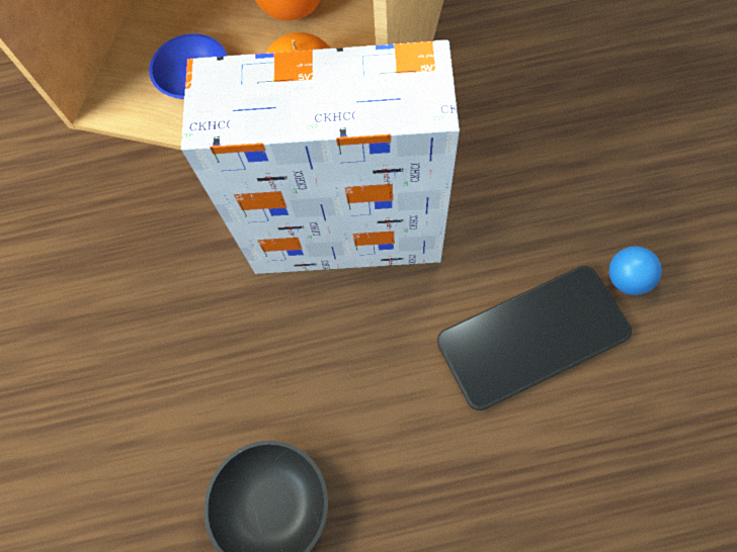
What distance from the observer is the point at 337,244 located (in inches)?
20.19

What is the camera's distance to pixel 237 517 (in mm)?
489

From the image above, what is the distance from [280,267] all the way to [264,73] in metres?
0.199

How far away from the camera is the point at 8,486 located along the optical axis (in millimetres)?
511

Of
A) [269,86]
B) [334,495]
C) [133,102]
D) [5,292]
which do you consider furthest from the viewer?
[133,102]

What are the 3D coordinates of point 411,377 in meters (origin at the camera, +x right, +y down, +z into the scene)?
(0.035, 0.083, 0.525)

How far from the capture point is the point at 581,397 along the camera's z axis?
0.513 metres

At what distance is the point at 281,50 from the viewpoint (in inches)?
22.10

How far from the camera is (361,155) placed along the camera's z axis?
39.1 centimetres

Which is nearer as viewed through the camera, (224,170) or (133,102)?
(224,170)

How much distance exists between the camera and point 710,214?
563mm

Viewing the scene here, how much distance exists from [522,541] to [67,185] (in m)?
0.503

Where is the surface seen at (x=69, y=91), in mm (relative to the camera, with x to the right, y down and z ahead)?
(-281, -173, 606)

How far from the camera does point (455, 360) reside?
1.707 feet

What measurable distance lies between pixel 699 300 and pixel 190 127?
424mm

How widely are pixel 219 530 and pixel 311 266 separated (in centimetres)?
21.9

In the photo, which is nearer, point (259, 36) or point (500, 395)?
point (500, 395)
